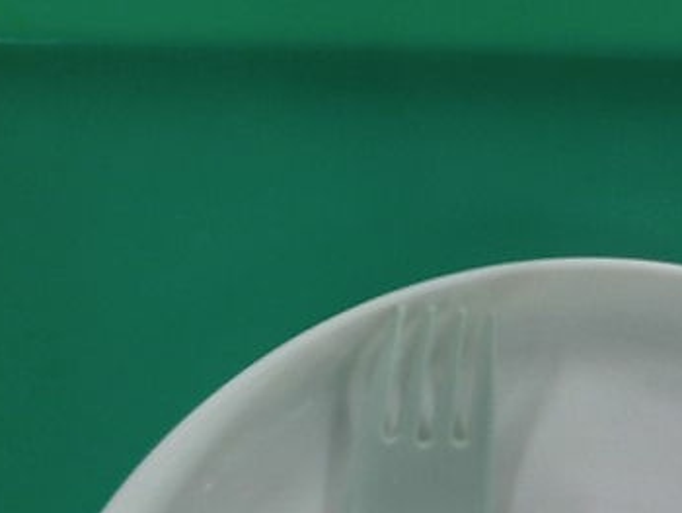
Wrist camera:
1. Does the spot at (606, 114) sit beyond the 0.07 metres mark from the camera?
yes
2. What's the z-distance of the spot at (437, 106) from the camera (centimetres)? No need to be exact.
Roughly 16 centimetres from the viewpoint.
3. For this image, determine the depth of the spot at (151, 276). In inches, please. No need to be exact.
It's roughly 7 inches from the lens.
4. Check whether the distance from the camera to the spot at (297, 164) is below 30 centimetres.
yes
